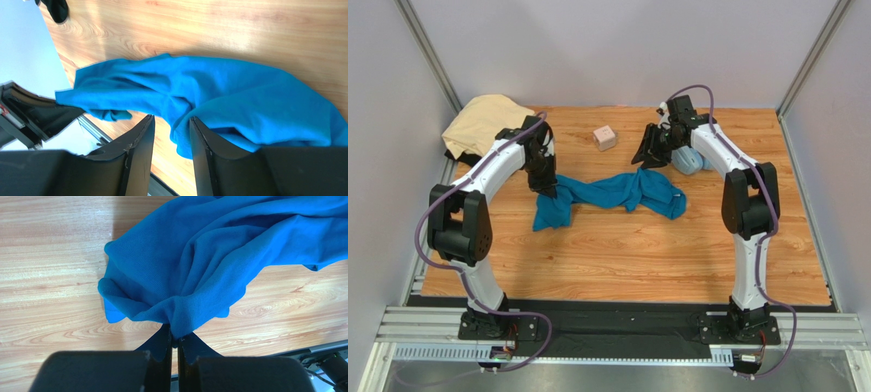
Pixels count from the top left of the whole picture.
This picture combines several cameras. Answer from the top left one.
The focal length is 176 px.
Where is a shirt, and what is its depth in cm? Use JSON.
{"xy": [245, 98], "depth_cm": 16.9}
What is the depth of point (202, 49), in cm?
21.4
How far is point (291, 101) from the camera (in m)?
0.155
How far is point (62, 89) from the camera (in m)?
0.673
